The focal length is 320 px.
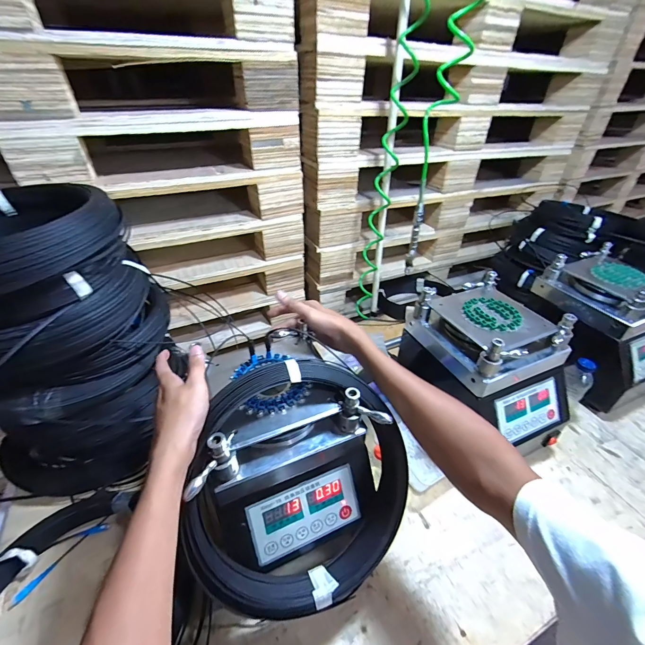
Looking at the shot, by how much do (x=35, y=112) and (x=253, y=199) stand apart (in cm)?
43.3

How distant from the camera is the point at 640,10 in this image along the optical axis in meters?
0.94

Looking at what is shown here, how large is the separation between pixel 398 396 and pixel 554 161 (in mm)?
1228

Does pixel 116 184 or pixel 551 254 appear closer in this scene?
pixel 116 184

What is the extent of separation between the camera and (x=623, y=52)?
0.99 metres

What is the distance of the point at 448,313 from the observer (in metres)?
0.63

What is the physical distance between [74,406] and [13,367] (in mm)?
103

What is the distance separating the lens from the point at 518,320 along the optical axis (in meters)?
0.60

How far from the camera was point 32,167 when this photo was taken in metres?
0.61

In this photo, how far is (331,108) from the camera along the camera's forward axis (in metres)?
0.77

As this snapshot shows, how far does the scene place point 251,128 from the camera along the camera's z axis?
741mm

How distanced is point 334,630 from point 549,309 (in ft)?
2.85

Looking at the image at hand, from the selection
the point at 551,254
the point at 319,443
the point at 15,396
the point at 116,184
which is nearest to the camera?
the point at 319,443

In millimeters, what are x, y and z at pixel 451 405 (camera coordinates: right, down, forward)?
(159, 102, 399)

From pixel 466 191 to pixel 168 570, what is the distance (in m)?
1.12

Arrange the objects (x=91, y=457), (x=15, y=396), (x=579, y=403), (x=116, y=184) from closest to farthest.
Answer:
(x=15, y=396) → (x=91, y=457) → (x=116, y=184) → (x=579, y=403)

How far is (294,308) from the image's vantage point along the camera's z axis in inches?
19.93

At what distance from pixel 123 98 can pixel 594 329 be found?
142.7cm

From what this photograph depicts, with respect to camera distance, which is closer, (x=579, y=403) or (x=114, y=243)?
(x=114, y=243)

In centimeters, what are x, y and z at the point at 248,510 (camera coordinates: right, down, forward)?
(-9.5, 24.4, 41.9)

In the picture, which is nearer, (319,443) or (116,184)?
(319,443)

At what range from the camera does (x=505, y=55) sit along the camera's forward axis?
2.698 ft

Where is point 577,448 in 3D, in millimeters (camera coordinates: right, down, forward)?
(556, 275, 706)
